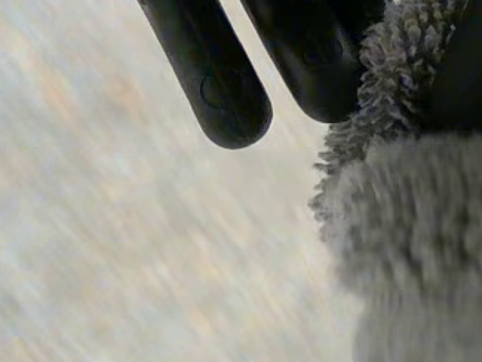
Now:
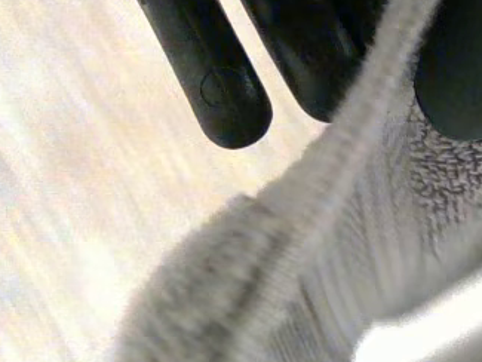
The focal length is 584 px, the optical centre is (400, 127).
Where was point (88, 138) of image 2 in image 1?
[85, 269]
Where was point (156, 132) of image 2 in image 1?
[143, 255]
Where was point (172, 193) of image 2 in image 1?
[163, 304]
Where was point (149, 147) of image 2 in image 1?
[138, 268]
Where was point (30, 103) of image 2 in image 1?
[31, 246]
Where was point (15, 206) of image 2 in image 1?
[28, 336]
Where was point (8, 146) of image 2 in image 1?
[15, 285]
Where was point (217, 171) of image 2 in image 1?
[199, 279]
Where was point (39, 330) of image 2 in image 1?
out of view
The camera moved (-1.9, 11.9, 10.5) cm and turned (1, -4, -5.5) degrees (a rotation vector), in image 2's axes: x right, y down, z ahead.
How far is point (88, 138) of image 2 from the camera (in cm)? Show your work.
Match in image 1: (85, 269)
Lens distortion: small
With the camera's turn undone = (85, 269) rotated by (-1, 4, 5.5) degrees = (123, 247)
Parallax in y = 247 − 138 = 109 px
Pixels from centre = 247 − 127 = 120 px
Depth = (focal length × move down − pixels from centre × move ahead) / parallax = (584 × 11.9 − 120 × 10.5) / 109 = (6949.6 − 1260) / 109 = 5689.6 / 109 = 52.2 cm
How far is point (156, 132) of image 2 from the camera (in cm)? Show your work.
Match in image 1: (143, 255)
Lens distortion: small
With the camera's turn undone = (143, 255) rotated by (-1, 4, 5.5) degrees = (178, 239)
Parallax in y = 239 − 132 = 107 px
Pixels from centre = 239 − 127 = 112 px
Depth = (focal length × move down − pixels from centre × move ahead) / parallax = (584 × 11.9 − 112 × 10.5) / 107 = (6949.6 − 1176) / 107 = 5773.6 / 107 = 54.0 cm
